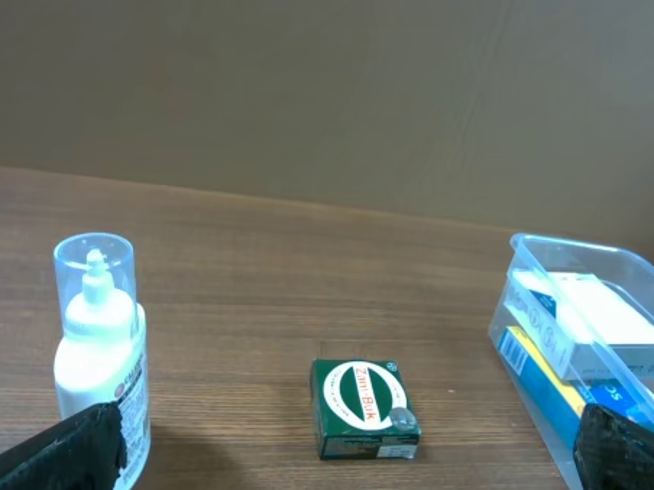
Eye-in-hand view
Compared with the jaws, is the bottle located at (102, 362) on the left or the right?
left

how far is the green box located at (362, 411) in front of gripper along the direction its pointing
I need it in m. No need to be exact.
0.15 m

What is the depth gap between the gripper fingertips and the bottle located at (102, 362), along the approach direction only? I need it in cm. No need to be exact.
9 cm

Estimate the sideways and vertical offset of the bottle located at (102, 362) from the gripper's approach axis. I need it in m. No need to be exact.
left by 0.10 m; down by 0.05 m

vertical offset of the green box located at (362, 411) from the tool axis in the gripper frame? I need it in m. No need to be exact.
down by 0.14 m

